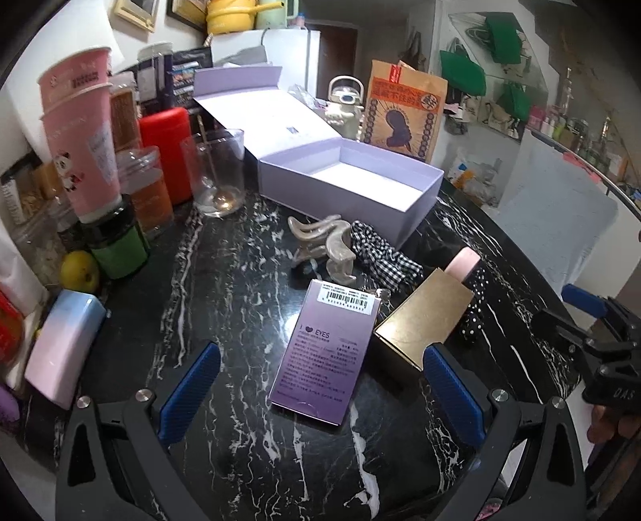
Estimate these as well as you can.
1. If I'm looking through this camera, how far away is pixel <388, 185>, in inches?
About 16.4 inches.
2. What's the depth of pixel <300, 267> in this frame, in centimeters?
About 25.4 centimeters.
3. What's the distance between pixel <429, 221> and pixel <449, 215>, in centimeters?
About 6.1 centimeters.
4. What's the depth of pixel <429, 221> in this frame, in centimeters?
About 34.5 centimeters.
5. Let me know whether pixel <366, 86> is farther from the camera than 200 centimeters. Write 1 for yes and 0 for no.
1
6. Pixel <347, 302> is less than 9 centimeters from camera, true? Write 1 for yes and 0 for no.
0
